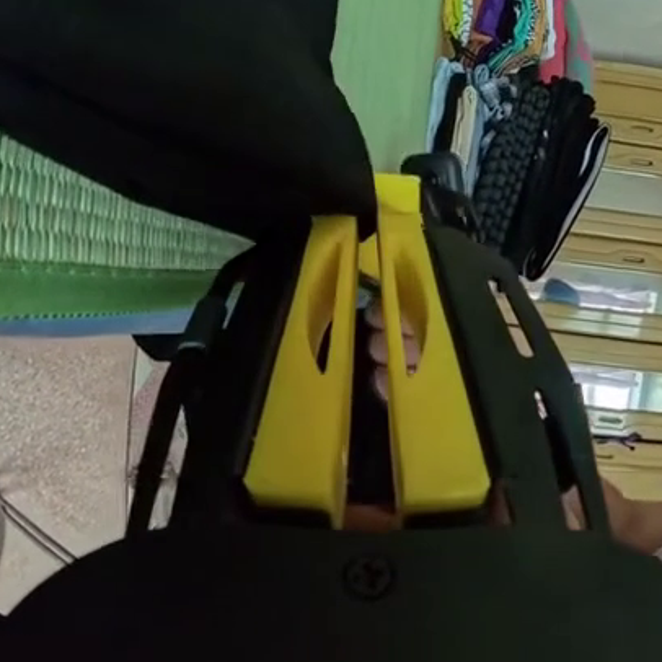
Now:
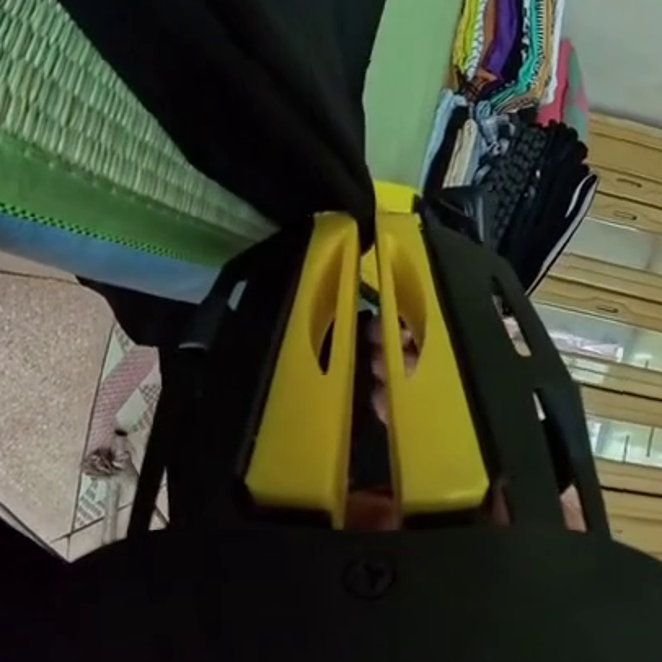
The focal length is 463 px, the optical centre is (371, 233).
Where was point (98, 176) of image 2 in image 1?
[7, 261]
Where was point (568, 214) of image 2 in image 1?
[581, 172]
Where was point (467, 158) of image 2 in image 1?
[470, 126]
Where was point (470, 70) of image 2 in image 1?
[463, 35]
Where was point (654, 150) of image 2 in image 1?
out of view
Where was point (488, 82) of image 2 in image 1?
[484, 44]
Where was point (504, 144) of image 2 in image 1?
[507, 107]
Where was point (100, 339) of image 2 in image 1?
[125, 356]
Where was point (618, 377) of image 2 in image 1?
[653, 328]
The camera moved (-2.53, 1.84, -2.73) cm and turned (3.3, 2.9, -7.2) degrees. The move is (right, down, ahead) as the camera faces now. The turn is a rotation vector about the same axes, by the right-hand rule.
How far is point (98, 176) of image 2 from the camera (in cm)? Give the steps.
In image 1: (7, 261)
Lens distortion: too large to triangulate
Depth by eye ~ 13.1 cm
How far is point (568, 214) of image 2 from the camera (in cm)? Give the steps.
In image 1: (581, 172)
Lens distortion: too large to triangulate
Depth by eye ~ 92.5 cm
